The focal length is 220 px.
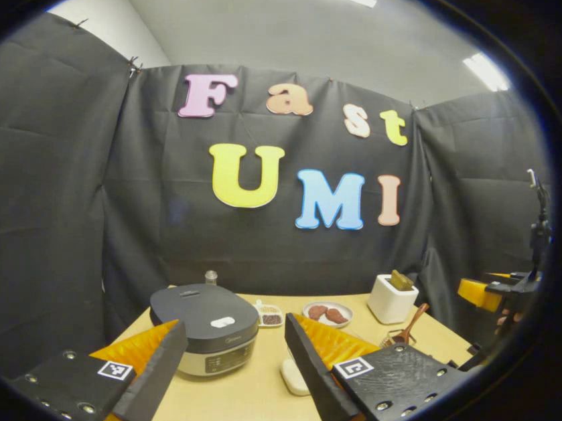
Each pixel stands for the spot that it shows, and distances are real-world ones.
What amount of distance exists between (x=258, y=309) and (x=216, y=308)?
37.8cm

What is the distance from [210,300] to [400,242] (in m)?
1.16

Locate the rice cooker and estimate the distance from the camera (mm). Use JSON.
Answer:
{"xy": [205, 328], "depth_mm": 355}

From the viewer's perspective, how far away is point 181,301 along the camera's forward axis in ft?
1.46

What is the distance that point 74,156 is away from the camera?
0.56 metres

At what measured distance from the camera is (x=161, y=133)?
2.877 feet

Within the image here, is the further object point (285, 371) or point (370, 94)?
point (370, 94)

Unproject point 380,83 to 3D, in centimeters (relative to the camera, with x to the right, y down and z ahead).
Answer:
(114.8, -148.3, 168.4)

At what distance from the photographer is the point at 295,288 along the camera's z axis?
1.04 metres

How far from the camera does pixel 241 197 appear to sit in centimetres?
96.9

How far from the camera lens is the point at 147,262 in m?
0.86

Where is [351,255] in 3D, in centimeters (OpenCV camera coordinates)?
(39.2, 26.8, 110.2)

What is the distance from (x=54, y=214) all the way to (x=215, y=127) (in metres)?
0.86

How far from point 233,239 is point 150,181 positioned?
51.1 cm

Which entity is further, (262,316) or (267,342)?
(262,316)

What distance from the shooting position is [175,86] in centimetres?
87.5

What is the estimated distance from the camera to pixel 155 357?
75mm

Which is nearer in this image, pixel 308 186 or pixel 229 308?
pixel 229 308
